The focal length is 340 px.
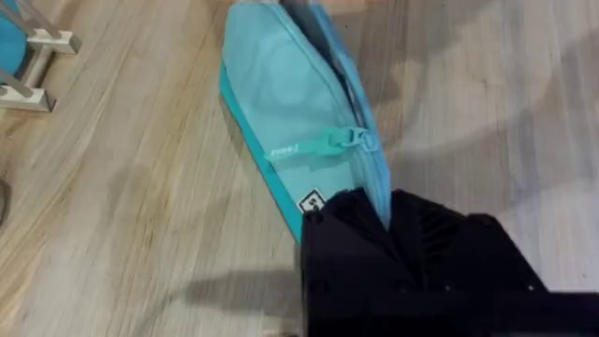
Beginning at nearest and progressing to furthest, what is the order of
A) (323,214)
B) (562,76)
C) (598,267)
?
1. (323,214)
2. (598,267)
3. (562,76)

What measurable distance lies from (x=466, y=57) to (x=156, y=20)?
315 millimetres

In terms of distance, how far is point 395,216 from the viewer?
17.0cm

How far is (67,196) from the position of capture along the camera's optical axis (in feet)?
0.945

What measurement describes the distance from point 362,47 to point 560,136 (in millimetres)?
193

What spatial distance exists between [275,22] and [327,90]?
0.059 metres

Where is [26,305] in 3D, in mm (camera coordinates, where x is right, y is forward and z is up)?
(-204, 257, -101)

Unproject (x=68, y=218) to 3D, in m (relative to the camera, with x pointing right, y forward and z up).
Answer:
(-0.188, 0.281, -0.038)

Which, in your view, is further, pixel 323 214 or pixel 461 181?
pixel 461 181

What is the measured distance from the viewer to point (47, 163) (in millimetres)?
300

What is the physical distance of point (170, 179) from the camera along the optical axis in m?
0.291

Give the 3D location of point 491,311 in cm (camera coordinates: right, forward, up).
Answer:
(5.9, 10.3, -4.2)

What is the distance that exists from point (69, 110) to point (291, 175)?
24.1cm

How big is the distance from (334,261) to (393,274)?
23 millimetres

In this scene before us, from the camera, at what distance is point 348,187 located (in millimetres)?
194

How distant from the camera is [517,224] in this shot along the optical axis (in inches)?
10.63

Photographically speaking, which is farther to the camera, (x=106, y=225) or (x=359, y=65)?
(x=359, y=65)

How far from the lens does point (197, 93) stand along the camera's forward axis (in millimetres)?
322

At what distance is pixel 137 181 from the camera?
0.291 metres

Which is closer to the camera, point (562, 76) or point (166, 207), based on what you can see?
point (166, 207)

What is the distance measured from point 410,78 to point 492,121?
0.082 meters

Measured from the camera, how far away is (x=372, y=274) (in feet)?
0.423

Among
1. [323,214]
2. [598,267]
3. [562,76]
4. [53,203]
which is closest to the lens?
[323,214]
